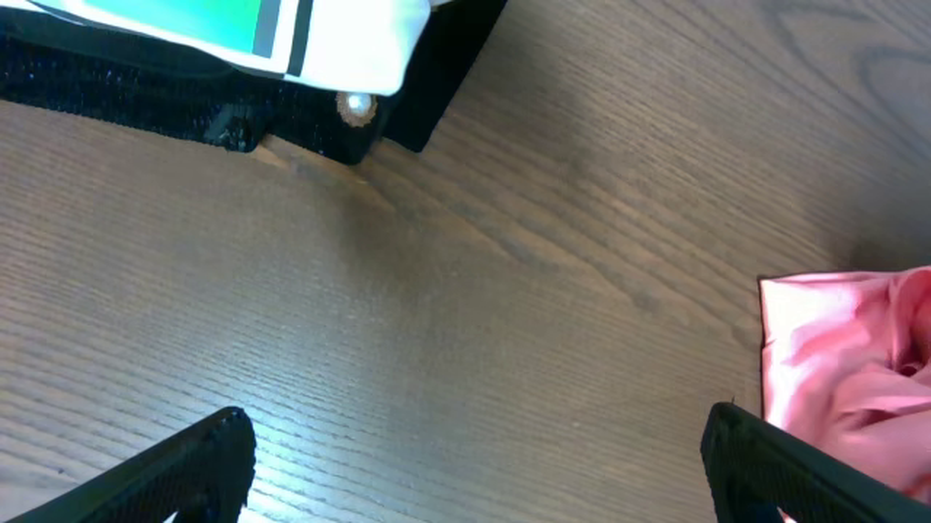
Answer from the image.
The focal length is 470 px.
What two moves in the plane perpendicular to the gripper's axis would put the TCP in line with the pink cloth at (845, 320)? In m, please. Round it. 0.27 meters right, 0.11 meters down.
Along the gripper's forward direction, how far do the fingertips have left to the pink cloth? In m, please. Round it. Roughly 0.21 meters.
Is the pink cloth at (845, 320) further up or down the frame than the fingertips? Up.
